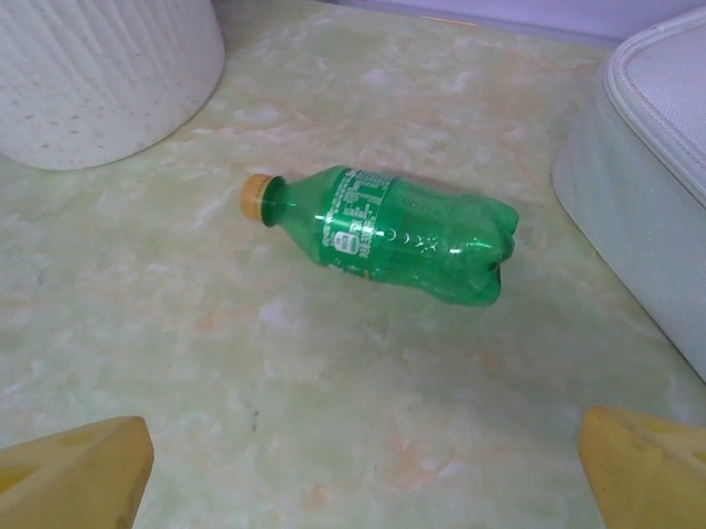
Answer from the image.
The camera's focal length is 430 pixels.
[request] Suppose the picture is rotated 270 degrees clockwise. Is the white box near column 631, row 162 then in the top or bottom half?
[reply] top
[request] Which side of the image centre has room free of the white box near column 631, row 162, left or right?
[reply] left
